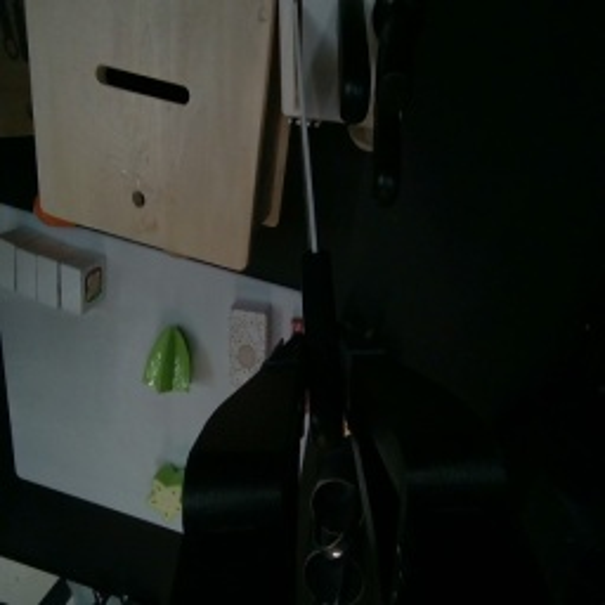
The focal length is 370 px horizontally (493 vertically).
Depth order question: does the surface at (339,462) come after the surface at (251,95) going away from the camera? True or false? True.
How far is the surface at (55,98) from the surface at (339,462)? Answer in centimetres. 34.3
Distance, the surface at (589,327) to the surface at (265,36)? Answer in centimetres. 32.9
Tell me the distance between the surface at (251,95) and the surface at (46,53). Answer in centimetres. 12.9
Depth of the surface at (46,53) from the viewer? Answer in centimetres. 22.4
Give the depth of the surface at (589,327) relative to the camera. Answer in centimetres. 32.9
